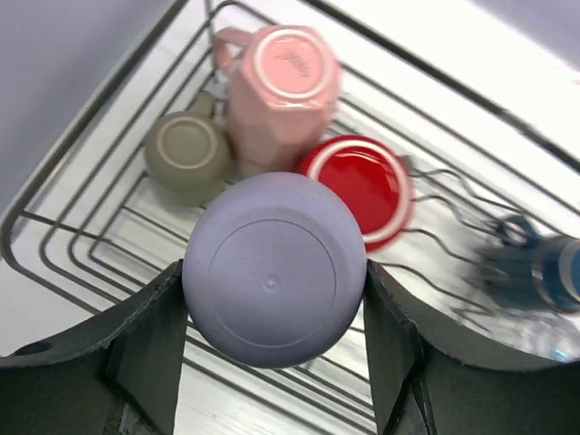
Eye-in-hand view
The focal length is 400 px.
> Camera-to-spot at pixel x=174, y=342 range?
about 13.0 centimetres
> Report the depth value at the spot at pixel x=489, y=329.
about 8.3 centimetres
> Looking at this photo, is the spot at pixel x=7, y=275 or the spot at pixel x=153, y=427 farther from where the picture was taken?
the spot at pixel x=7, y=275
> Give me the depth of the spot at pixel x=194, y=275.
about 12.6 centimetres
